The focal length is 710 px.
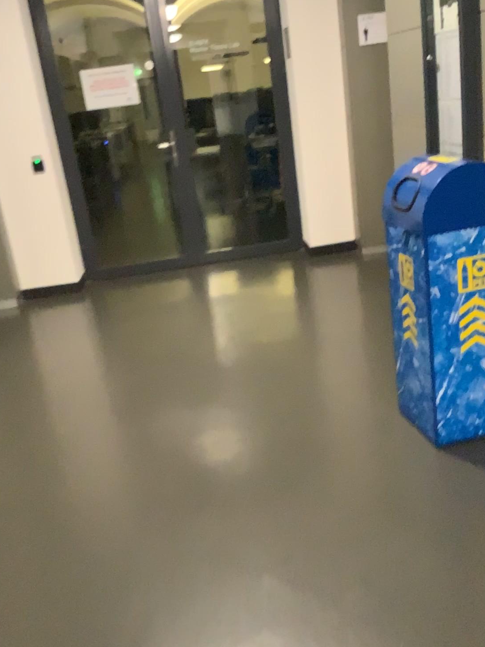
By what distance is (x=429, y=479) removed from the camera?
2.62 m

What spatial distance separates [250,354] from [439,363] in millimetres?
1559

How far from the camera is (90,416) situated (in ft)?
11.5

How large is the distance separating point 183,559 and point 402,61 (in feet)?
9.27

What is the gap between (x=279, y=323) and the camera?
4.48 meters

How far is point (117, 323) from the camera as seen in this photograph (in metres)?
4.95

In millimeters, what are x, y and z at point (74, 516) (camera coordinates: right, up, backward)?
(-625, -716, -2658)

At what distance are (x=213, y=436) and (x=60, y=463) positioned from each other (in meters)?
0.66

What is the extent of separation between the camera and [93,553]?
2.43 meters

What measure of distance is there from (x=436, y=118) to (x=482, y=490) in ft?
6.24

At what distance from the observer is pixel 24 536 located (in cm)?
258

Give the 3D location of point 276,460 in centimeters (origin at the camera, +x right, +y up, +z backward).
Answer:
(14, -55, -288)

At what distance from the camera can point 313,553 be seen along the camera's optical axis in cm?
229

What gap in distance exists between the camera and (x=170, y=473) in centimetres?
288

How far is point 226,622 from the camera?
6.68ft

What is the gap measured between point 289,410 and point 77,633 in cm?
150

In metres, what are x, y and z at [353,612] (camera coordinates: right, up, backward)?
(0.31, -0.82, -2.01)

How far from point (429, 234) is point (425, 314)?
312 mm
